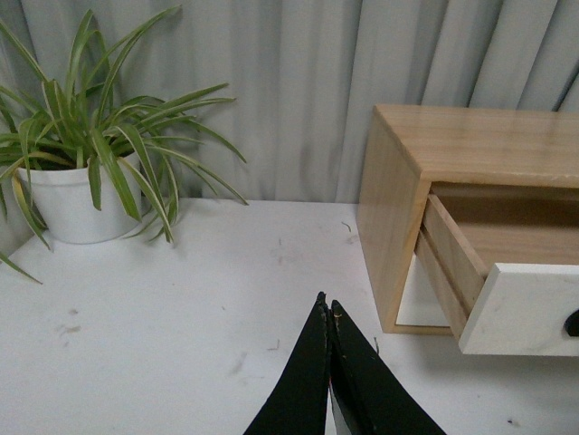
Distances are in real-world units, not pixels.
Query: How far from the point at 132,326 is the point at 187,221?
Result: The 3D distance between the point at 187,221 and the point at 132,326 comes to 24.3 cm.
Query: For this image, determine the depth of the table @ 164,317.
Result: The range from the camera to the table @ 164,317 is 44.3 cm.
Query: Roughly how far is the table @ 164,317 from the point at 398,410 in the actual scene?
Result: Taking depth into account, the table @ 164,317 and the point at 398,410 are 42.7 cm apart.
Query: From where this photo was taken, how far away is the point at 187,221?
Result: The range from the camera to the point at 187,221 is 63.5 cm.
